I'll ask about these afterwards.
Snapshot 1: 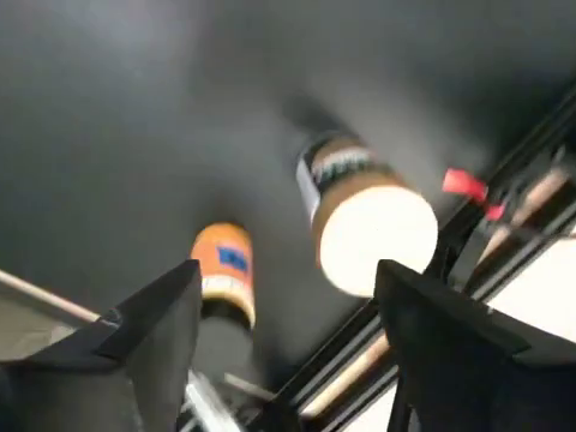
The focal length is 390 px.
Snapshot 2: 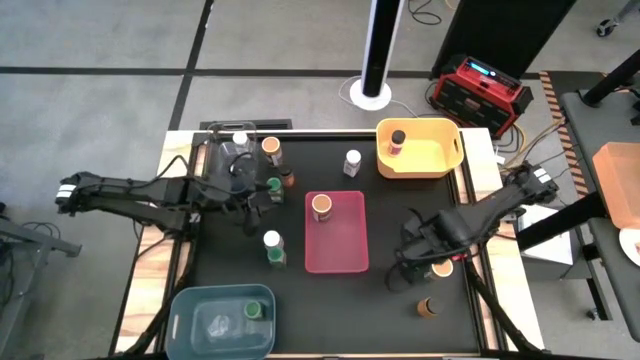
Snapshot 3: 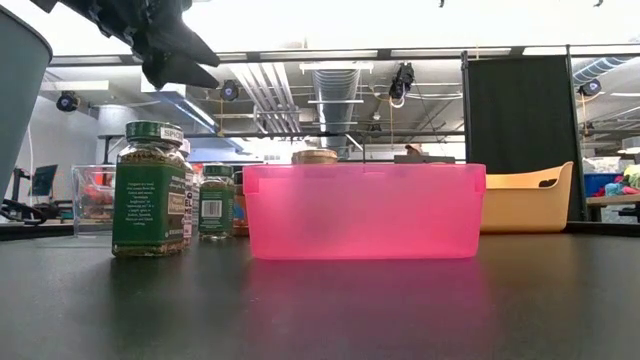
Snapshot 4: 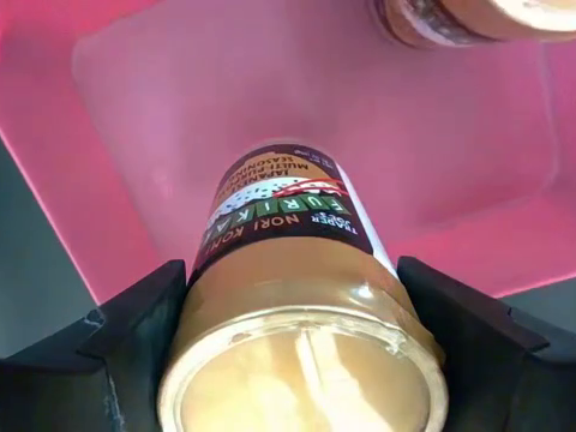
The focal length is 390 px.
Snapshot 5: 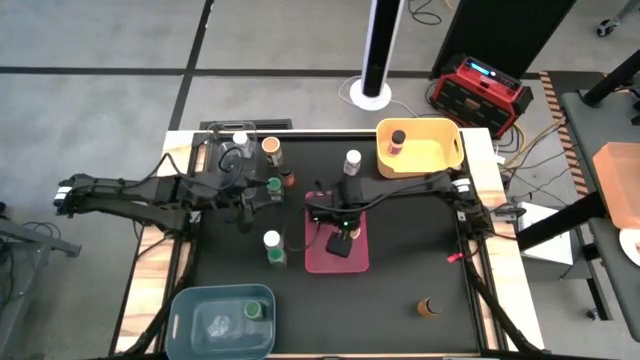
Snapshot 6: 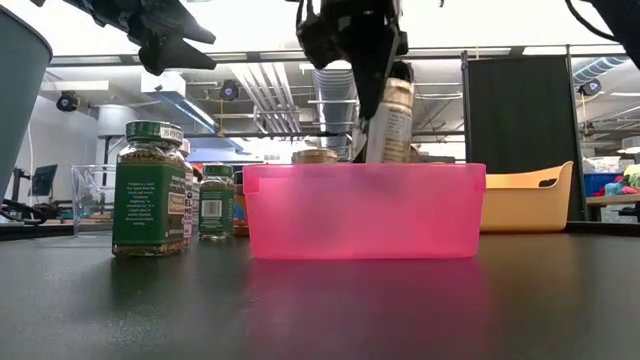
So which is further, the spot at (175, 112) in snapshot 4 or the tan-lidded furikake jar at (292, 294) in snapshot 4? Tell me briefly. The spot at (175, 112) in snapshot 4.
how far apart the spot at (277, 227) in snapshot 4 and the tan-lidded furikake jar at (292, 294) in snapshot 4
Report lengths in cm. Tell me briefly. Around 2.3 cm.
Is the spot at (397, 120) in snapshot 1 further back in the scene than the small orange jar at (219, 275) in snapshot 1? Yes
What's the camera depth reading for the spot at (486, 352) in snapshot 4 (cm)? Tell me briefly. It's roughly 7.1 cm from the lens.
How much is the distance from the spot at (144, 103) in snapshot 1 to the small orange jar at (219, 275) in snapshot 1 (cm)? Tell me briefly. ~13.0 cm
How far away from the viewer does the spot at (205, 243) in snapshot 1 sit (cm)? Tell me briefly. The spot at (205, 243) in snapshot 1 sits about 28.5 cm away.
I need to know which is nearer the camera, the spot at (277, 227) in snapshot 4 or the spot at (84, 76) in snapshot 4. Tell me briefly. The closer one is the spot at (277, 227) in snapshot 4.
